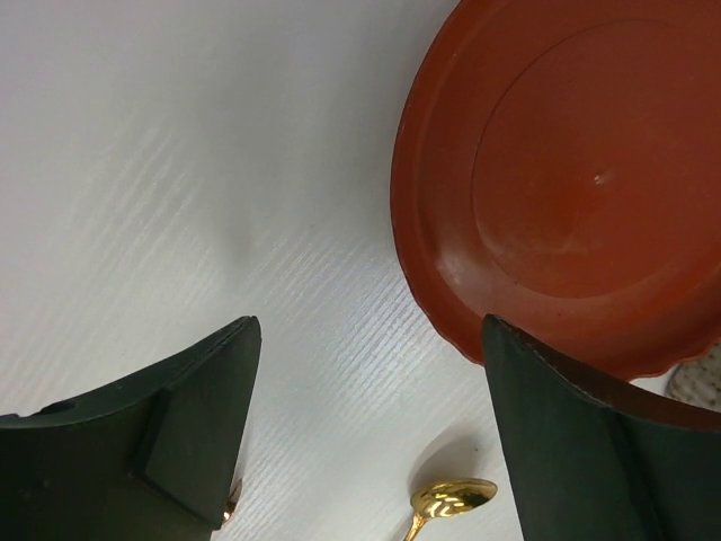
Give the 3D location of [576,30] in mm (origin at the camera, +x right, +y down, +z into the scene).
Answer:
(71, -82, 148)

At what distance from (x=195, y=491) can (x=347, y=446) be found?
0.407ft

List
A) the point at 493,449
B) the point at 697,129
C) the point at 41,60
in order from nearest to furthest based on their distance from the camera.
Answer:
the point at 41,60, the point at 697,129, the point at 493,449

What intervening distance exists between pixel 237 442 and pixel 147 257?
8.1 cm

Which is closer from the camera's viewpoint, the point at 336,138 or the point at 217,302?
the point at 336,138

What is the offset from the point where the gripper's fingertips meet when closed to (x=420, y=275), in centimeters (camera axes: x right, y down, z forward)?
(2.0, -1.8, 1.7)

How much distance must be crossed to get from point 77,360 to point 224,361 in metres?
0.106

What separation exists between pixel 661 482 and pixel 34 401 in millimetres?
223

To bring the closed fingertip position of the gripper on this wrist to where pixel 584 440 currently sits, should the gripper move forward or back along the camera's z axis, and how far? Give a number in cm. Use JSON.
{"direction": "back", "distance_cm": 7.2}

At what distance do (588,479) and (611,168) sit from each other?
132 millimetres

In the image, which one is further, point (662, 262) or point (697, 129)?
point (662, 262)

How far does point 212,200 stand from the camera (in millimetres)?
159

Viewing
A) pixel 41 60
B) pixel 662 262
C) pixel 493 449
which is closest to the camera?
pixel 41 60

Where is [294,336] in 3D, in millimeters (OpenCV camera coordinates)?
(-30, 27, 185)

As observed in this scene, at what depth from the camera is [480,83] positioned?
15.1cm

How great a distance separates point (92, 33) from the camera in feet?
0.444

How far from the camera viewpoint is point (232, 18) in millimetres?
137

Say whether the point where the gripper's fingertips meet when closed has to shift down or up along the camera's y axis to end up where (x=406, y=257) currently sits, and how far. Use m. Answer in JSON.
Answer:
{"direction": "up", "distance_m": 0.024}

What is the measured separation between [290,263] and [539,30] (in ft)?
0.393

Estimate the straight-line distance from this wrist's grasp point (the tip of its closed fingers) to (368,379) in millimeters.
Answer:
56

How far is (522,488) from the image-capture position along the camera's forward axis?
11.0 cm

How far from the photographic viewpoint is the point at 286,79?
14.6 centimetres

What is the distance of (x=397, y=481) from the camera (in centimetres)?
22.4

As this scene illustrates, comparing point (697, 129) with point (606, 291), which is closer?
point (697, 129)

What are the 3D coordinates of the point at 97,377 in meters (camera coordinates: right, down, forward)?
(-0.113, 0.045, 0.184)

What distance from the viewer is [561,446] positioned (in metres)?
0.086

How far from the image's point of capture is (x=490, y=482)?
203mm
